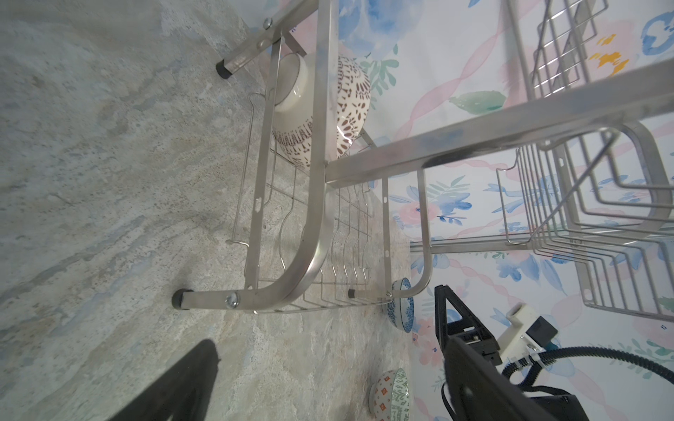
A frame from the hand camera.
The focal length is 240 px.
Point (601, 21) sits 28.9 cm from the camera.
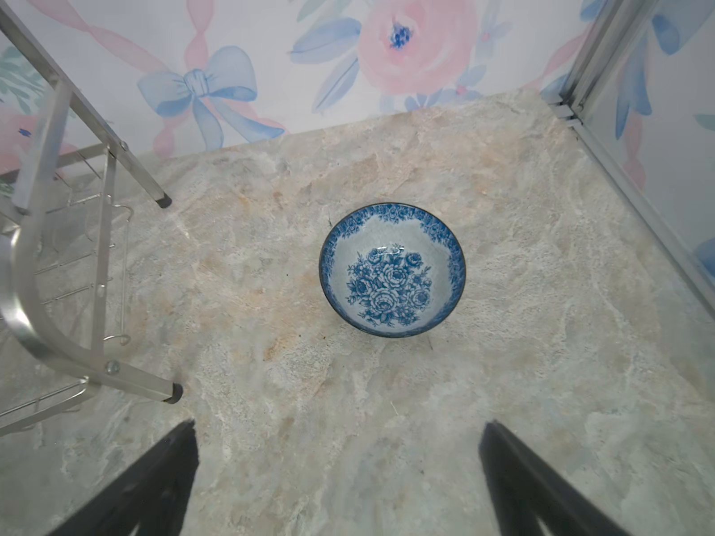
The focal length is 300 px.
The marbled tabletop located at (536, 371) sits 25.8 cm from the camera.
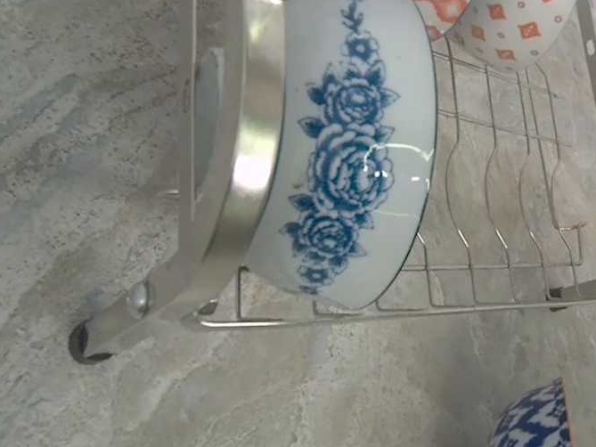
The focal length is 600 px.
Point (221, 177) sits 16.0 cm from the camera.
